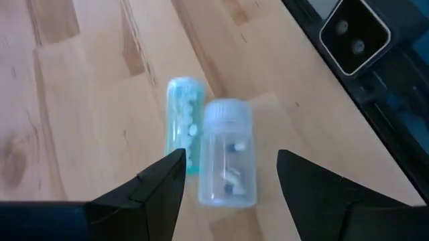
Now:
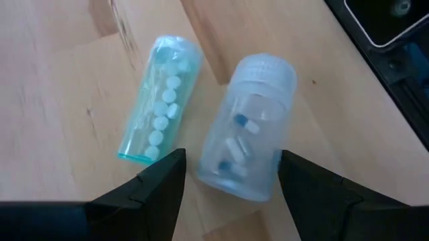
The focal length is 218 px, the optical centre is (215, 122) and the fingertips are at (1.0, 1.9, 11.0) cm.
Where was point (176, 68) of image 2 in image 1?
[189, 99]
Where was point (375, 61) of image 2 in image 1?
[348, 86]
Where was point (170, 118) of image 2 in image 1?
[192, 136]
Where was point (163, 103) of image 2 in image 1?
[185, 126]
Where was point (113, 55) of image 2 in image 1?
[141, 90]
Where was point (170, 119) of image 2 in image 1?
[192, 136]
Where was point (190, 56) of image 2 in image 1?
[198, 89]
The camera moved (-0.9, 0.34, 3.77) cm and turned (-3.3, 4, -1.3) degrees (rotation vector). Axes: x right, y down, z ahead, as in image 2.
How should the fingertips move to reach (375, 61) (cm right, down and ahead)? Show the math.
Match in image 1: (348, 86)
Lens distortion: small
Without the rotation = (348, 86) rotated by (3.3, -4, 1.3) degrees = (330, 77)
Shift in x = 330 − 375 = -45 px
Pixels from centre = 330 − 215 = 115 px
Depth = (focal length × move right − pixels from centre × move ahead) / shift = (218 × (-0.9) − 115 × 3.77) / (-45) = (-196.2 − 433.55) / (-45) = -629.75 / (-45) = 14.0 cm
Right of the camera = (x − centre x) × depth / focal length = (375 − 215) × 14.0 / 218 = 10.3 cm
Down from the camera = (y − centre y) × depth / focal length = (61 − 122) × 14.0 / 218 = -3.9 cm
Offset = (right, down, depth) − fingertips = (10.3, -3.9, 14.0) − (1.0, 1.9, 11.0) = (9.3, -5.8, 3.0) cm
Between the fingers? no
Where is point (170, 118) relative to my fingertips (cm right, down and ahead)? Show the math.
Match in image 1: (192, 136)
Lens distortion: small
Without the rotation = (192, 136) rotated by (3.3, -4, 1.3) degrees = (176, 123)
Shift in x = 176 − 170 = 6 px, too small to triangulate
Depth by eye ≈ 10.9 cm
Right of the camera = (x − centre x) × depth / focal length = (170 − 215) × 10.9 / 218 = -2.2 cm
Down from the camera = (y − centre y) × depth / focal length = (118 − 122) × 10.9 / 218 = -0.2 cm
Offset = (right, down, depth) − fingertips = (-2.2, -0.2, 10.9) − (1.0, 1.9, 11.0) = (-3.2, -2.1, -0.1) cm
Between the fingers? no
